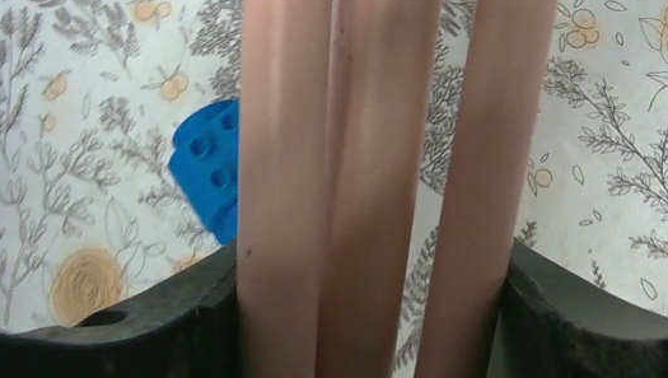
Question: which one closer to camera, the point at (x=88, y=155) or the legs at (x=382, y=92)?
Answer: the legs at (x=382, y=92)

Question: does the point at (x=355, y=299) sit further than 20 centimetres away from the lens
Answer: no

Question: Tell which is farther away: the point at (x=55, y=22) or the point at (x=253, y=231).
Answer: the point at (x=55, y=22)

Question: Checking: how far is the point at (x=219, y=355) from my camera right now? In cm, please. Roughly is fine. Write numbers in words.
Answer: eight centimetres

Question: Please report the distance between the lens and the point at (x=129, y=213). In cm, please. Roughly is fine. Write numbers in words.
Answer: twenty-seven centimetres

